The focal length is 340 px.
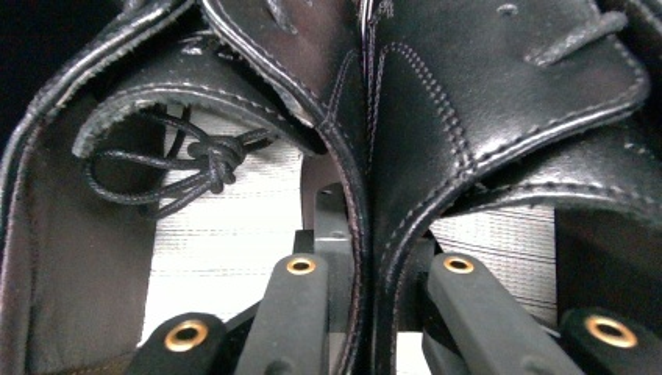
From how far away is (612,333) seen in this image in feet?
0.19

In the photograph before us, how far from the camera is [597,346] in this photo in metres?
0.05

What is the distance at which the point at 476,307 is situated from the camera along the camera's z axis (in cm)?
6.2

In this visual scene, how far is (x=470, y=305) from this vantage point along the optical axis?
6.2cm

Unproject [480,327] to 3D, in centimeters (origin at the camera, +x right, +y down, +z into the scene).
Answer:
(2.5, 2.4, 5.7)

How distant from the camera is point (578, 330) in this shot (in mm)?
57

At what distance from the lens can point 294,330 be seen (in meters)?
0.06

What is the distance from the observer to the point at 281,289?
66mm

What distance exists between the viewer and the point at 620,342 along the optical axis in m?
0.06

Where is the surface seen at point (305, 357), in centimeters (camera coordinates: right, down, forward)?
(-0.4, 2.6, 5.1)

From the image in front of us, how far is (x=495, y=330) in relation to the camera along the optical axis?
0.184 ft

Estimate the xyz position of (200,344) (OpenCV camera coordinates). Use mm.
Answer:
(-21, 26, 56)
